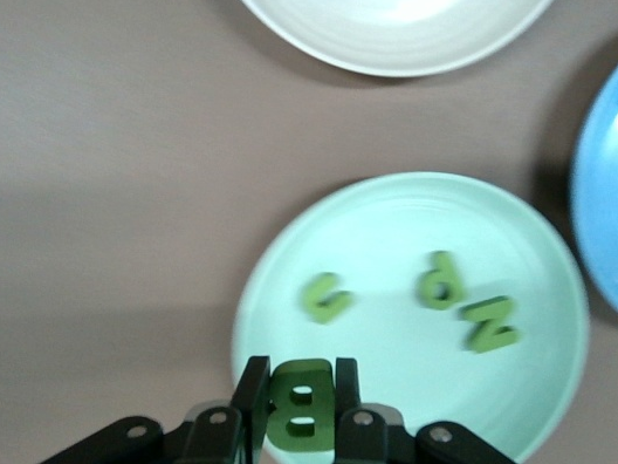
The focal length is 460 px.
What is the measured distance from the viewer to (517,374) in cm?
27.6

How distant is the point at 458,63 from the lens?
0.224 meters

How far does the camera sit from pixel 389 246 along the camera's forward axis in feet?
0.850

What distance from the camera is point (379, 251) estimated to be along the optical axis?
10.21 inches

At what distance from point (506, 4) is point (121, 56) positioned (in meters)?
0.205

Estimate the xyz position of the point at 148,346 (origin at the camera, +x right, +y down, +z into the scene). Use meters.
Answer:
(-0.093, 0.066, 0.269)

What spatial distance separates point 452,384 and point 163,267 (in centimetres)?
18.8

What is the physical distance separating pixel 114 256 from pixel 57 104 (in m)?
0.085

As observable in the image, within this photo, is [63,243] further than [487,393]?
No

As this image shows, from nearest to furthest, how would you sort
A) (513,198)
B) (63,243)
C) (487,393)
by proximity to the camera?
(513,198), (63,243), (487,393)

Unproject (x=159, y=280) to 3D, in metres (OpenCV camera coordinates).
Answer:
(-0.084, 0.027, 0.262)

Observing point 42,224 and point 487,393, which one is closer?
point 42,224

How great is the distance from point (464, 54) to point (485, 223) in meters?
0.092

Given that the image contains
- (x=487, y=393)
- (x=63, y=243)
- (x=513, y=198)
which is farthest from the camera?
(x=487, y=393)

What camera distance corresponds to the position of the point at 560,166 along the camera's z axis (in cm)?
26.1

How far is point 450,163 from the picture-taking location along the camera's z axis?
25.8 centimetres

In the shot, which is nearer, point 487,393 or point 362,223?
point 362,223

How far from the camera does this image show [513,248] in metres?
0.256

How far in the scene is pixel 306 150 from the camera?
0.253m

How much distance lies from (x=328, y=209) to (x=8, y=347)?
0.198 m

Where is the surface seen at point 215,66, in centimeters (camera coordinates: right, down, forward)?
(-4.9, -8.8, 24.2)

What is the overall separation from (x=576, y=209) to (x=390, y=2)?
0.148m

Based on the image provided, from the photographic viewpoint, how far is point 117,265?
259 millimetres
